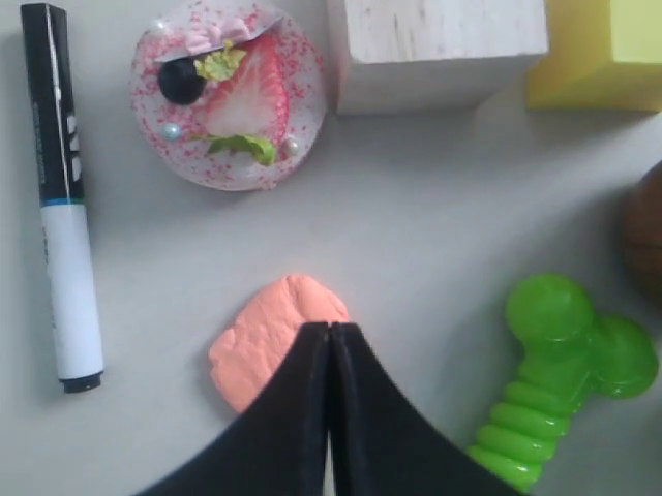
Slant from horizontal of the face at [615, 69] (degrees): 89
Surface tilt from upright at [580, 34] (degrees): 2
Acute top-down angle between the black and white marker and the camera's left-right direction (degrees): 84
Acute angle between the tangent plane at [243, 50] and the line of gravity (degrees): 76
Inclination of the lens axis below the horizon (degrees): 87
